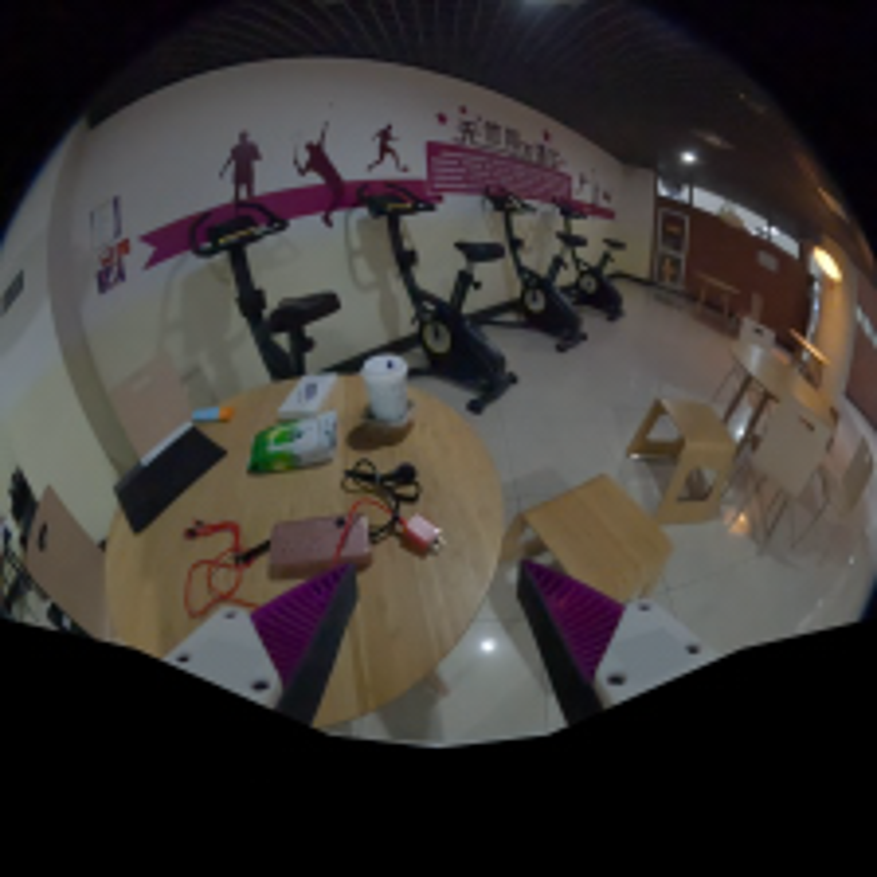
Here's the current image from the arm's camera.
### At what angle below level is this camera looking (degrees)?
Approx. 39 degrees

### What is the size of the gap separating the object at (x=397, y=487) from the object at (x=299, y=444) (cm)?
Approx. 5.4 cm

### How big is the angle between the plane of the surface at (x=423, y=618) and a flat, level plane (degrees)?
Approx. 0 degrees

